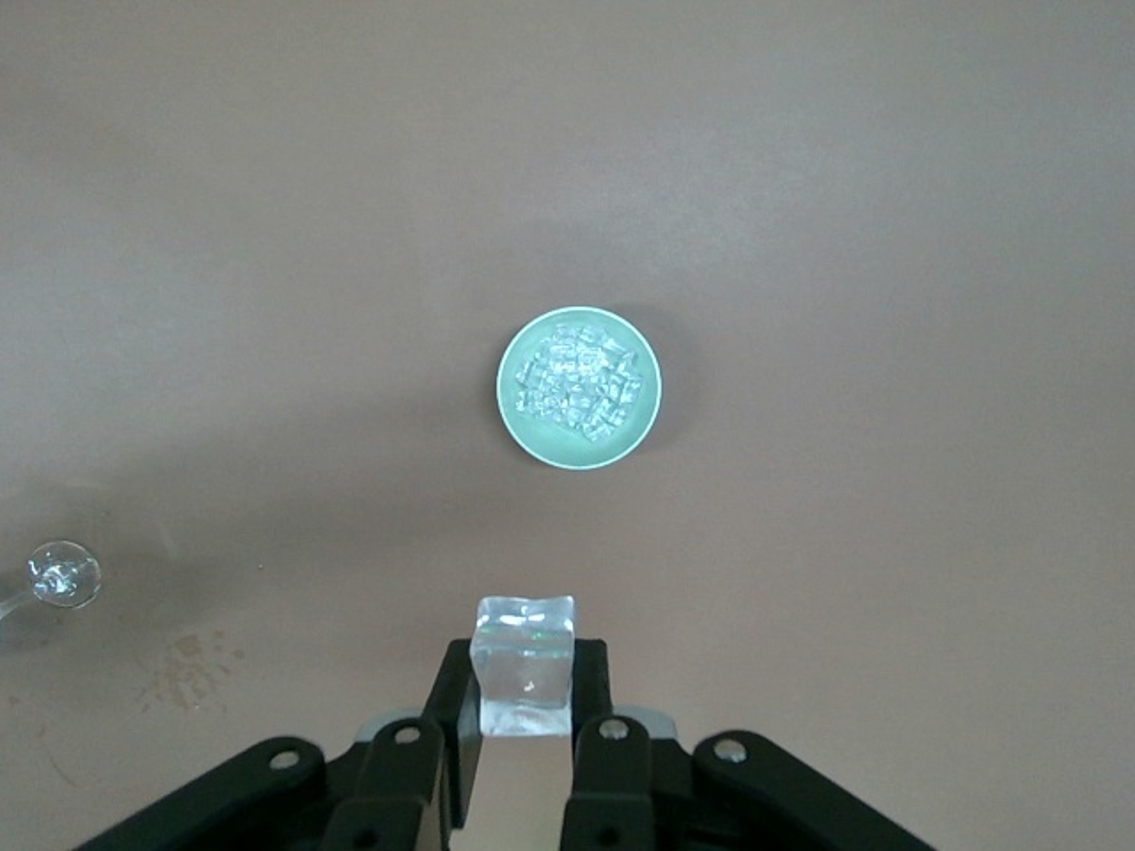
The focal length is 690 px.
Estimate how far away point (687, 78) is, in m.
0.56
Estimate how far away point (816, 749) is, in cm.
68.2
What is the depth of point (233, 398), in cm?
61.8
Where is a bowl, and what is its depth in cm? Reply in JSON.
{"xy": [580, 392], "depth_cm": 58.8}
